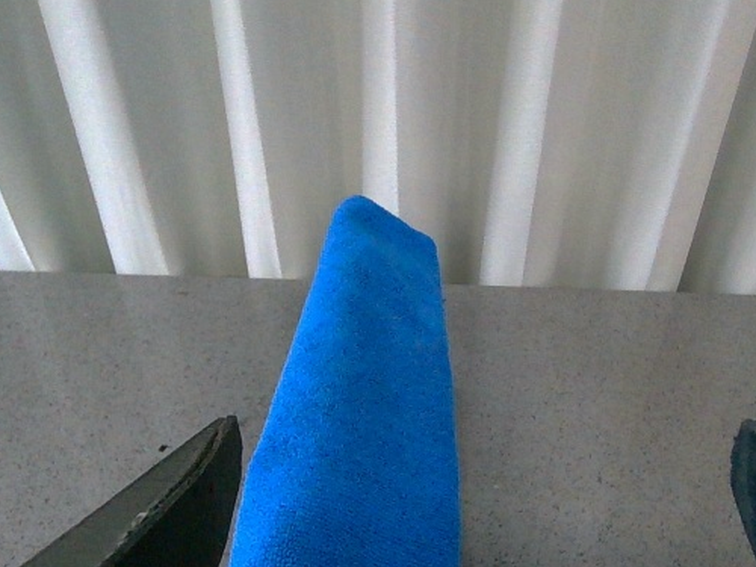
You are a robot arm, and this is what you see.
fingertip plane to the blue towel at (343,564) (m) = 0.07
tool-frame planar gripper move to the blue towel at (343,564) (m; count right and up as positive) = [-0.04, -0.13]
